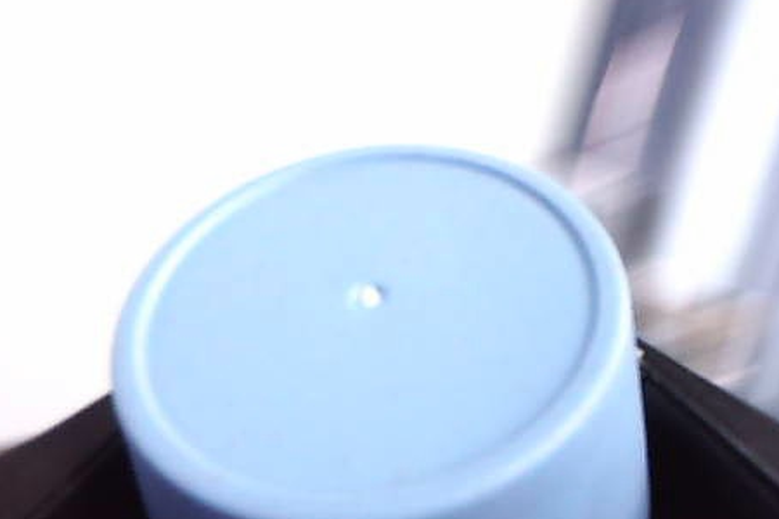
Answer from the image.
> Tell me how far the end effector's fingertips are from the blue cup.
5.1 centimetres
